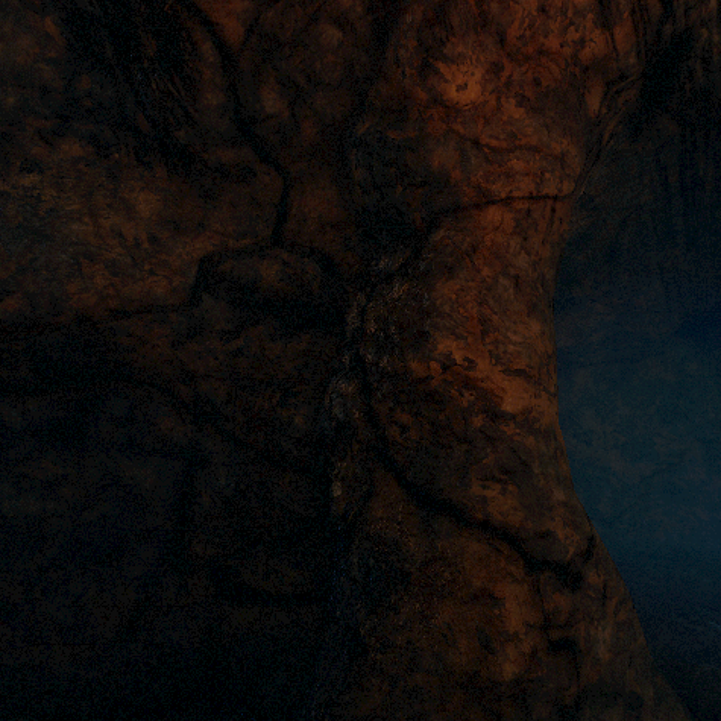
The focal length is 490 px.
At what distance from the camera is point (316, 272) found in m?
4.06

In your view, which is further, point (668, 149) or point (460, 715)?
point (668, 149)

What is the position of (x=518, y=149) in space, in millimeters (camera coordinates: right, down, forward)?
(1080, -1441, 3120)

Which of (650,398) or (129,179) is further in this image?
(650,398)

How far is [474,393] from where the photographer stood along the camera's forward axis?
2.95 m

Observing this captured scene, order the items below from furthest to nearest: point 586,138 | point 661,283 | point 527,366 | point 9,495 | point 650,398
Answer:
point 650,398 > point 661,283 > point 9,495 > point 586,138 > point 527,366

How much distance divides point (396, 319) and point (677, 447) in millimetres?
10501

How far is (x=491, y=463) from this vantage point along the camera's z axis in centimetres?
293

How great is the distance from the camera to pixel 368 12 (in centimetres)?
336

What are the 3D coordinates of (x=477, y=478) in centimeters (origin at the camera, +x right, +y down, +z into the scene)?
(71, 70, 293)

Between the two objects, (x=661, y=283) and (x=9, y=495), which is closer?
(x=9, y=495)

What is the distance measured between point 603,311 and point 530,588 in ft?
25.2

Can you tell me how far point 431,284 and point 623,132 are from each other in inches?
96.1

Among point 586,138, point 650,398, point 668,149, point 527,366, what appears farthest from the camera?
point 650,398

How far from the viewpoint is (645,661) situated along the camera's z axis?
9.56ft

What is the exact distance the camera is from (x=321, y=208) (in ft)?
13.2

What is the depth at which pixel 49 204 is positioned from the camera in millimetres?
3786

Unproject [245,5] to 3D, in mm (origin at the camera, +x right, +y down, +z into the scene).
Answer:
(-783, -2440, 3203)

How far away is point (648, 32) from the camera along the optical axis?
308 centimetres

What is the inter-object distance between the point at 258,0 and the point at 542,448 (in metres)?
3.56

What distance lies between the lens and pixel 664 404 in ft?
36.3

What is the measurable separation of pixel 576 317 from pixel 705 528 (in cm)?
538

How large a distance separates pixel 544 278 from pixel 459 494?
1.58 metres
